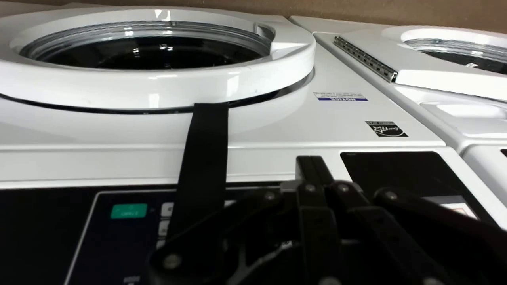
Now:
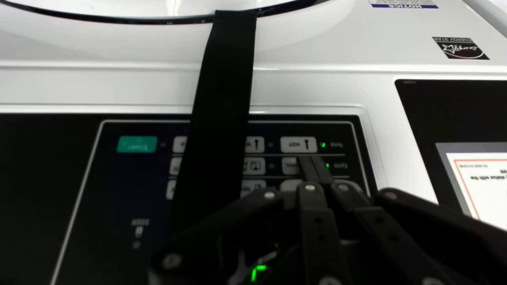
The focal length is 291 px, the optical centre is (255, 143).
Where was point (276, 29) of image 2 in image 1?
[244, 116]
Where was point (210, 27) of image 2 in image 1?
[190, 115]
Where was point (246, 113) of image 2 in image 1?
[224, 182]
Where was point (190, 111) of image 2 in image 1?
[176, 182]
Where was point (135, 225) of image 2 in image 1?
[126, 282]
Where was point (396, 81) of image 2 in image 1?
[341, 154]
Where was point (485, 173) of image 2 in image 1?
hidden
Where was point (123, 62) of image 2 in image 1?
[116, 144]
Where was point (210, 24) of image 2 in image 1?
[190, 113]
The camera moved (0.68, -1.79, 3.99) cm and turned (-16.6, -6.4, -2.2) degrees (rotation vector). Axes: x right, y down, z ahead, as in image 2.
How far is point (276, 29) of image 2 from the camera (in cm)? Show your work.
In image 1: (244, 116)
Lens distortion: small
With the camera's turn undone = (244, 116) rotated by (16.6, 6.4, 2.2) degrees = (280, 26)
Parallax in x = 280 - 276 = 4 px, too small to triangulate
Estimated depth ≈ 26.7 cm
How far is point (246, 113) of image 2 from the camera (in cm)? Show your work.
In image 1: (224, 182)
Lens distortion: small
With the camera's turn undone = (224, 182) rotated by (16.6, 6.4, 2.2) degrees = (257, 96)
Parallax in y = 96 - 113 = -17 px
Pixels from centre = 96 - 143 = -47 px
Depth = (focal length × move down - pixels from centre × move ahead) / parallax = (291 × (-1.79) - (-47) × 3.99) / (-17) = (-520.89 - (-187.53)) / (-17) = -333.36 / (-17) = 19.6 cm
